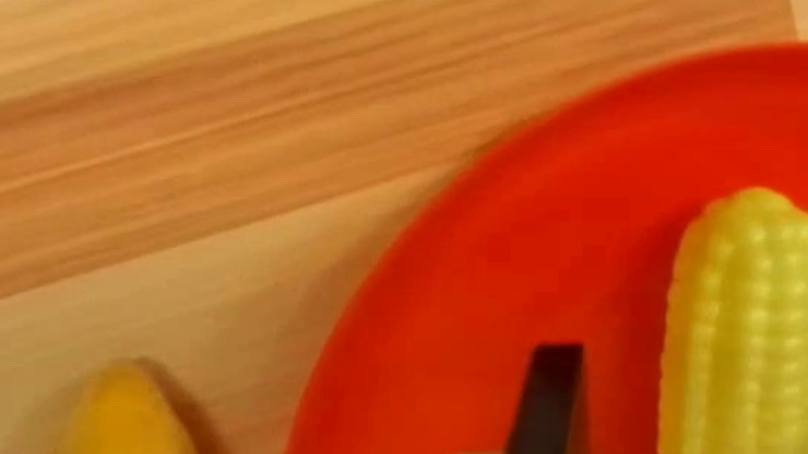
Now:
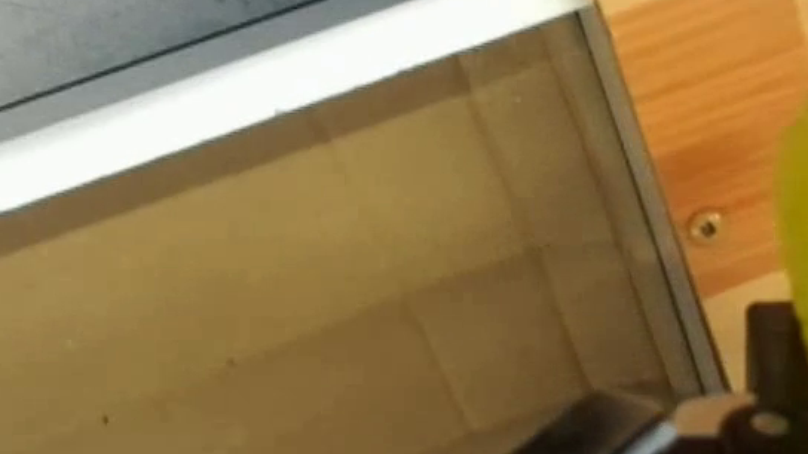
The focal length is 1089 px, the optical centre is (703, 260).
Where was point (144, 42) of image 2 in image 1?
out of view
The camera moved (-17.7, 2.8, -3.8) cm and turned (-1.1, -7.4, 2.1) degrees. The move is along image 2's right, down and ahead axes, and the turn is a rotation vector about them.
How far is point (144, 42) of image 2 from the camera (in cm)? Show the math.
Match in image 1: out of view, so can't triangulate
Depth by eye ≈ 74.0 cm
